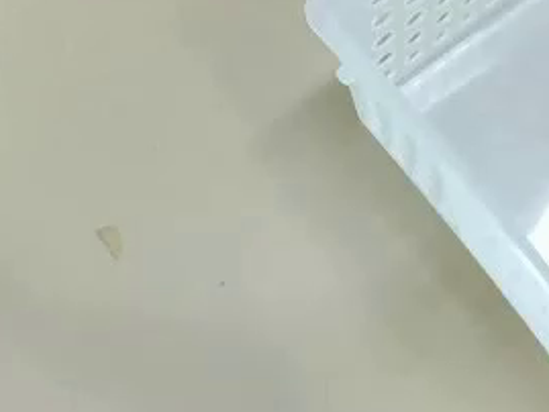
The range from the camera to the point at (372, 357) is 9 inches.
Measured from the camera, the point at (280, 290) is 10 inches away.
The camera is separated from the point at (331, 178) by 10 inches.
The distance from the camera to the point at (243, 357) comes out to 10 inches.
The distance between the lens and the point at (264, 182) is 10 inches.
